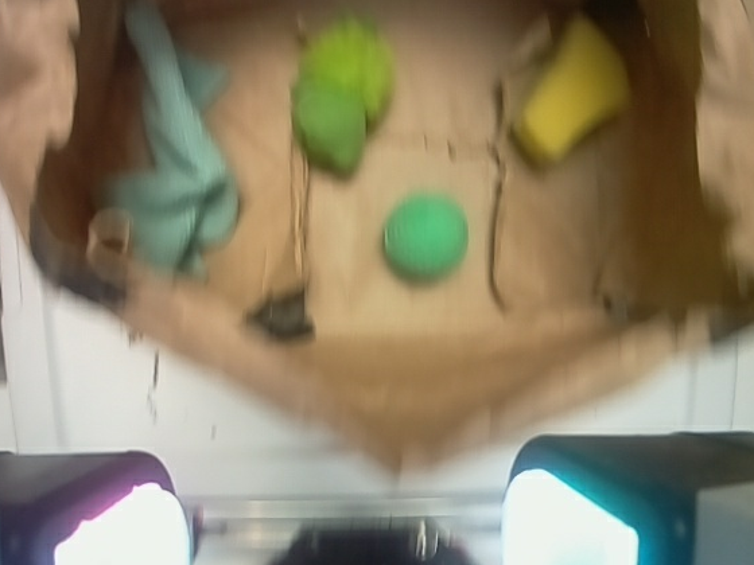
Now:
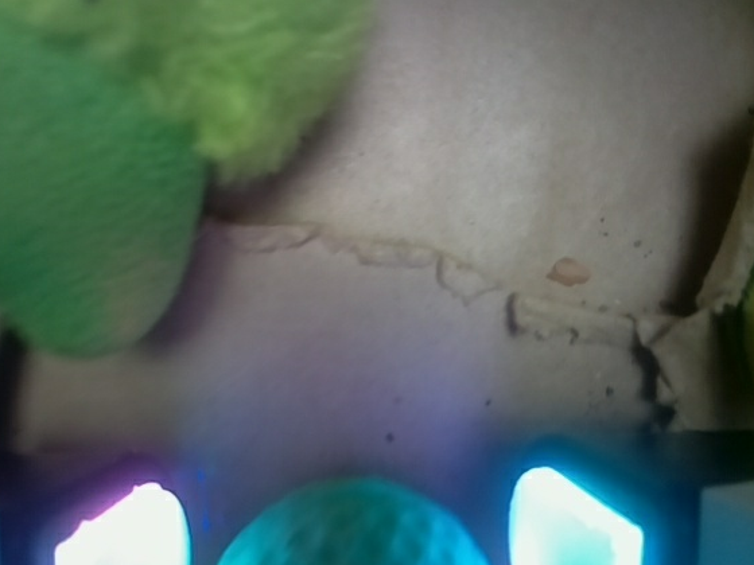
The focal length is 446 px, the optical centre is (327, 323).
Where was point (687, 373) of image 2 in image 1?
[507, 157]
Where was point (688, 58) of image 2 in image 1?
[483, 66]
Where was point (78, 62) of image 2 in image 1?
[346, 114]
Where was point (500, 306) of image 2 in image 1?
[446, 155]
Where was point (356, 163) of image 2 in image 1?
[393, 126]
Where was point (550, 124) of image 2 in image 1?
[445, 100]
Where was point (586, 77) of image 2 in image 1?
[452, 83]
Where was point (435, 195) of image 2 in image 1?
[418, 129]
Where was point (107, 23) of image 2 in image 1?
[350, 105]
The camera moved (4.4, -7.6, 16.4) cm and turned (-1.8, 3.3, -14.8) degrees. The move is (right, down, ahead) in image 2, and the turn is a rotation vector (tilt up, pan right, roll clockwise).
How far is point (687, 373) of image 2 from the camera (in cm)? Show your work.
Same point in image 1: (507, 157)
Lens distortion: too large to triangulate
Depth ≈ 6.6 cm
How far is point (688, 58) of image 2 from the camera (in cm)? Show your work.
Same point in image 1: (483, 66)
Lens distortion: too large to triangulate
Depth ≈ 6.4 cm
